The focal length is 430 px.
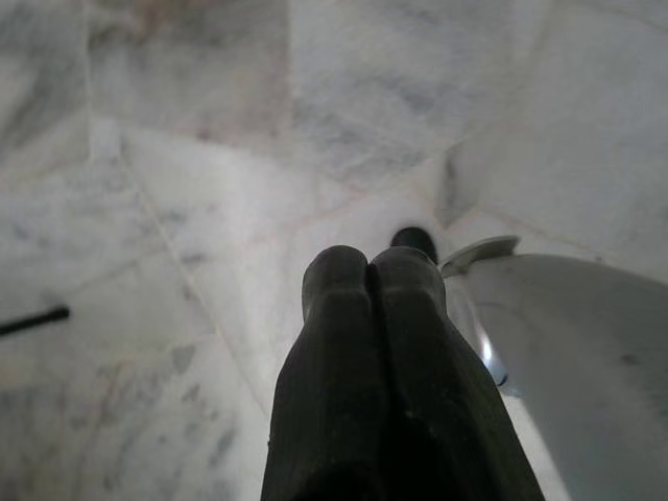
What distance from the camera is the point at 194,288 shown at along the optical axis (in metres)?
0.648

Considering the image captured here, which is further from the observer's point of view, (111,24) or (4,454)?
(4,454)

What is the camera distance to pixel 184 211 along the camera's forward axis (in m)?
0.635

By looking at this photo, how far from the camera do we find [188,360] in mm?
663

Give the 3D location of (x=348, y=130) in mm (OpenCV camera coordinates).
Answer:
(15, -170, 602)

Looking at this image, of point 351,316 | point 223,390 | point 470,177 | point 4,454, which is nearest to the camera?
point 351,316

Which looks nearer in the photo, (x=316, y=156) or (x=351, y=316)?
(x=351, y=316)

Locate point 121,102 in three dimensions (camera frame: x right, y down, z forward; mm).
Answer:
(-322, -220, 624)

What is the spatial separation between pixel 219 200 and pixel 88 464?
1.764 ft

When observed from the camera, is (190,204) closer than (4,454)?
Yes

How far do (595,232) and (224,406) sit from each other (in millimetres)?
613

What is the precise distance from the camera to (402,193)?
0.605 meters

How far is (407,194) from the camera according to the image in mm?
604

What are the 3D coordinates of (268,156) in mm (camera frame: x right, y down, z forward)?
(-101, -137, 615)

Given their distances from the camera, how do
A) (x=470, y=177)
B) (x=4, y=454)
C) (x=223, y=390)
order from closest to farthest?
(x=470, y=177)
(x=223, y=390)
(x=4, y=454)

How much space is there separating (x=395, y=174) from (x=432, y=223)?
8.9 centimetres

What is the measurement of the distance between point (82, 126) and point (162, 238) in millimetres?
206

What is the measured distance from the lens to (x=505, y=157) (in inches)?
23.22

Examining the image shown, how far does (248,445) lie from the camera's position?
26.38 inches

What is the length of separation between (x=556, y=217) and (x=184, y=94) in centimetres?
56.5

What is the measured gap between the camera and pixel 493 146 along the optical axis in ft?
1.934

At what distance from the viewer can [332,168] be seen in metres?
0.609
